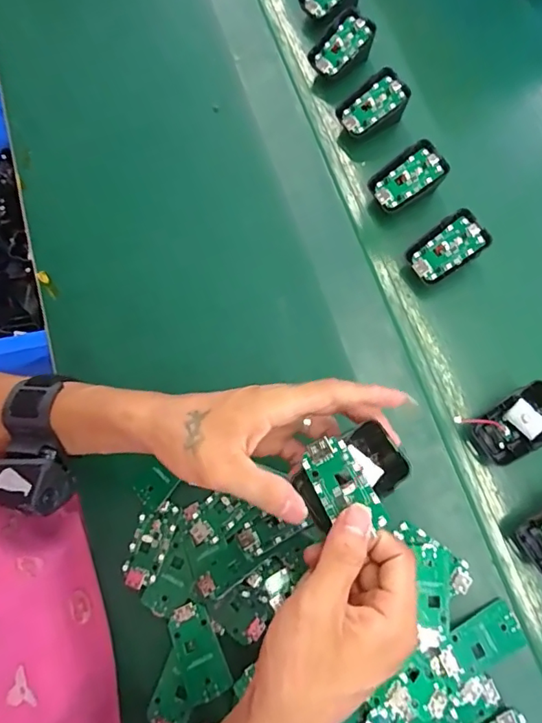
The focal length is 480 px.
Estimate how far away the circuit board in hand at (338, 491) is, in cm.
28.8
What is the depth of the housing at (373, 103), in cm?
47.8
